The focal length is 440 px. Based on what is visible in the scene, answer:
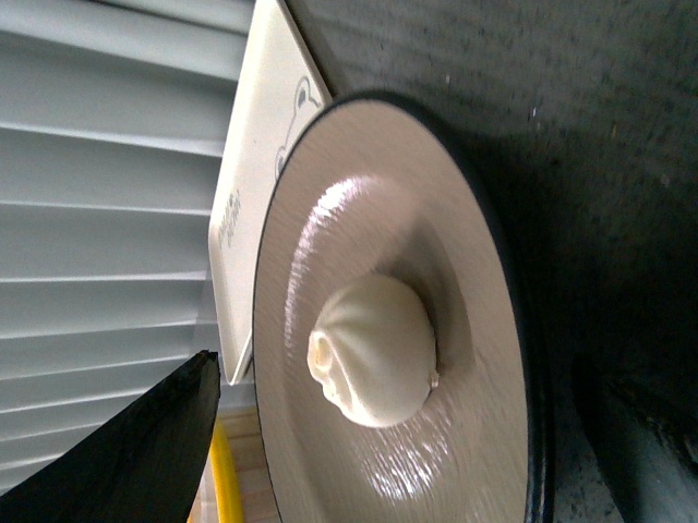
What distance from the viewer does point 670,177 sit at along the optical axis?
11.1 centimetres

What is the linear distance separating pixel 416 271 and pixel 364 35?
16.4cm

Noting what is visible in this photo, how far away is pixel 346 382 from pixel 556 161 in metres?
0.103

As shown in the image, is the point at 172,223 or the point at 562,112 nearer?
the point at 562,112

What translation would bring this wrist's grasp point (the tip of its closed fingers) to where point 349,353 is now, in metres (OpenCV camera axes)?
(-0.008, 0.007, 0.049)

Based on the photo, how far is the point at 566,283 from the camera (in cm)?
13.7

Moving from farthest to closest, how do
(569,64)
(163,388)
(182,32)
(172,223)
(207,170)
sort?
1. (172,223)
2. (207,170)
3. (182,32)
4. (569,64)
5. (163,388)

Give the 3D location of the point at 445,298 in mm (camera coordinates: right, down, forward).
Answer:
(34, 11, 153)

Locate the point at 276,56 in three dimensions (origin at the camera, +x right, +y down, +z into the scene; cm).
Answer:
(-6.9, -19.9, 40.7)

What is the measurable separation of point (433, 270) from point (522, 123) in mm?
61

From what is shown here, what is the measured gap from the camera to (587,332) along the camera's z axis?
0.427 feet

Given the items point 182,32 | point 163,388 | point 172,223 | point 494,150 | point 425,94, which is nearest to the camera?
point 163,388

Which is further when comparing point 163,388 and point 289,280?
point 289,280

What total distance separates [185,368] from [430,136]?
0.089 meters

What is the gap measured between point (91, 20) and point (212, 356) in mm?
461

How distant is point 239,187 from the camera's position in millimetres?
535

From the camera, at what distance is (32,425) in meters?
0.960

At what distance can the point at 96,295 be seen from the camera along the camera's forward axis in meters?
0.740

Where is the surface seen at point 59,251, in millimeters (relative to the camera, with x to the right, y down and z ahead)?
(-431, -23, 639)

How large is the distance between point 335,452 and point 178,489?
0.515 ft

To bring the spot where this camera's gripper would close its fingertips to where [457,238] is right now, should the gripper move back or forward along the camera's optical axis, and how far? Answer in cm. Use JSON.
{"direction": "forward", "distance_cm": 2.3}

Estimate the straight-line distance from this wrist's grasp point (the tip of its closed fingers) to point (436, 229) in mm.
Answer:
54

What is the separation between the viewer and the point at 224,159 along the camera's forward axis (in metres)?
0.562

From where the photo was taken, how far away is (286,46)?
381mm

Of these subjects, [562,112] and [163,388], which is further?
[562,112]

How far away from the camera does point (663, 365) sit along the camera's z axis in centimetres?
11.2

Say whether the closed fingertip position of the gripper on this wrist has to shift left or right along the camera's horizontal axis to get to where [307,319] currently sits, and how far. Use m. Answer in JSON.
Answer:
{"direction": "left", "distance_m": 0.033}
